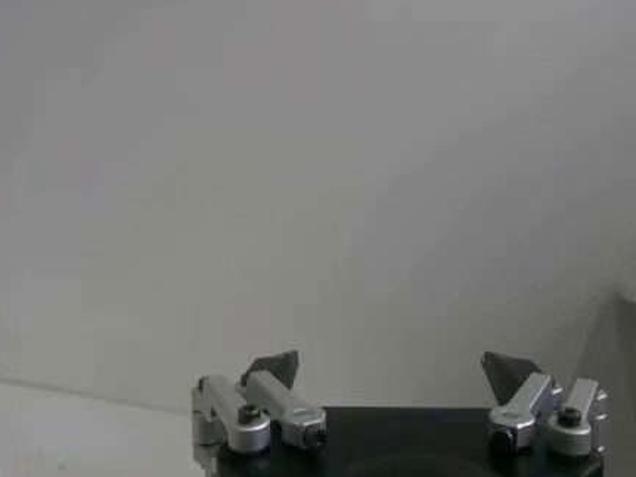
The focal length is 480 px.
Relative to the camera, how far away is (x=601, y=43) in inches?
20.19

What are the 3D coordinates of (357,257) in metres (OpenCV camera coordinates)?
(0.047, 0.022, 0.551)

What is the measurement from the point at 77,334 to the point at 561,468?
1.784 feet

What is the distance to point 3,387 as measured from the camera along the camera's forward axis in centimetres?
55.3

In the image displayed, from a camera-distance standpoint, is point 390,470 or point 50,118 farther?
point 50,118

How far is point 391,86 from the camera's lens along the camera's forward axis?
0.521m

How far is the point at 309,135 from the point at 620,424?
1.788 ft

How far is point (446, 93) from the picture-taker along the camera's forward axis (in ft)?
1.712

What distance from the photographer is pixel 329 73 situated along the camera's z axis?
0.519 m

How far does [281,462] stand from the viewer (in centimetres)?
13.6

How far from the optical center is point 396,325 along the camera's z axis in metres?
0.564

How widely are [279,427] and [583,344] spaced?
0.552 m

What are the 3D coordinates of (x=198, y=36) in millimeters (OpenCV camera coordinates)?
(-122, -209, 518)

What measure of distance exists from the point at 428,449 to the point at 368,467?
0.020 meters

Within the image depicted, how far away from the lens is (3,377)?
562 mm

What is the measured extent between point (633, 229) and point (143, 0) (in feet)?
1.991

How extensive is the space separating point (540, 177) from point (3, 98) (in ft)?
1.908

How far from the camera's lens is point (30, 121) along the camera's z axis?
21.00 inches

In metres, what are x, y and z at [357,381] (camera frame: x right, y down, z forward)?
(0.049, 0.171, 0.574)

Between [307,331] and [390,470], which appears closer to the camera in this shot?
[390,470]
